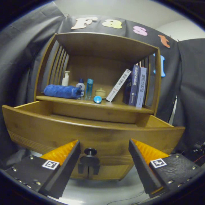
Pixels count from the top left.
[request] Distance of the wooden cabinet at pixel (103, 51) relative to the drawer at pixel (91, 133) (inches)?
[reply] about 23.3 inches
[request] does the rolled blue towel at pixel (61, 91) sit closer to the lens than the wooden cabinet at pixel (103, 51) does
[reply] yes
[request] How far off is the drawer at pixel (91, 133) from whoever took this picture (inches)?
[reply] about 6.4 inches
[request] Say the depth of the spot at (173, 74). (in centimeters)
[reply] about 80.5 centimeters
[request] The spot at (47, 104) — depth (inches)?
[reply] about 15.5 inches
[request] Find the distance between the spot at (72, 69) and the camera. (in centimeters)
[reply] about 65.9 centimeters
